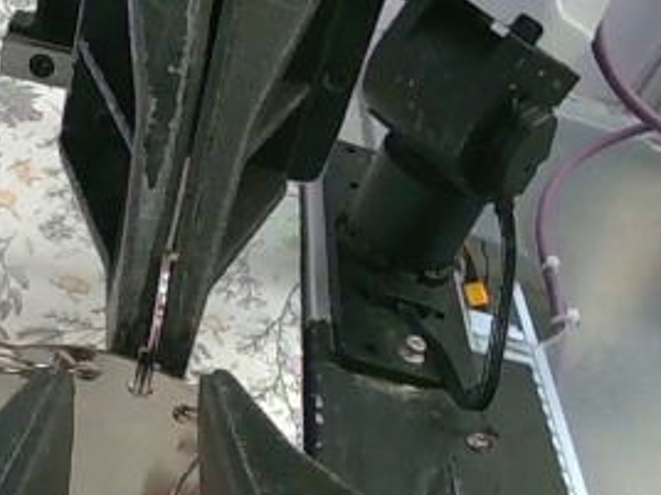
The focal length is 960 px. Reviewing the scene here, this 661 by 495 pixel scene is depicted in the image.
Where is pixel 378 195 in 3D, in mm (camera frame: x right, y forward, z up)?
(23, 506, 26)

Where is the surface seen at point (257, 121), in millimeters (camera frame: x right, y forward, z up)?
(-13, 163, 21)

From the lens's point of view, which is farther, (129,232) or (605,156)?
(605,156)

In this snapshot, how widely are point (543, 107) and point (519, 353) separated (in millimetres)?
136

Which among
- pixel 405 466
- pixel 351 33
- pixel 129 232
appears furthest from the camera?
pixel 405 466

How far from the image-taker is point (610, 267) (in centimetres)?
62.5

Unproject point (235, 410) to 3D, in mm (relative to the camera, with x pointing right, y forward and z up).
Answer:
(-12, 123, -21)

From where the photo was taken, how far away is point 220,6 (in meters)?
0.161

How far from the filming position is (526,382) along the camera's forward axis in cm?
49.8

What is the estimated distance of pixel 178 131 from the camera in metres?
0.153

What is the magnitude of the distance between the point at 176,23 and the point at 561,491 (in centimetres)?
34.6

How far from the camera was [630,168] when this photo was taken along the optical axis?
0.751 m

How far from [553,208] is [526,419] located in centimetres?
22.0

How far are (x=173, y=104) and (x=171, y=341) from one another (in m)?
0.038

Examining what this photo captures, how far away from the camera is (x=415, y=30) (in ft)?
1.483

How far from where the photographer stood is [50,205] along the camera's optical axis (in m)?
0.473

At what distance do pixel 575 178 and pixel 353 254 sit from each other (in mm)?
251

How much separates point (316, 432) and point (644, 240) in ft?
1.094

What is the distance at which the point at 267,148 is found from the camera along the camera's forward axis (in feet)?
0.676

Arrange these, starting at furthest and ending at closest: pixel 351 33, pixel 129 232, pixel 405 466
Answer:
1. pixel 405 466
2. pixel 351 33
3. pixel 129 232

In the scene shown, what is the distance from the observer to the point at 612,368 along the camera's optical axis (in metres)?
0.540

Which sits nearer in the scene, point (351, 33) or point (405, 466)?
point (351, 33)
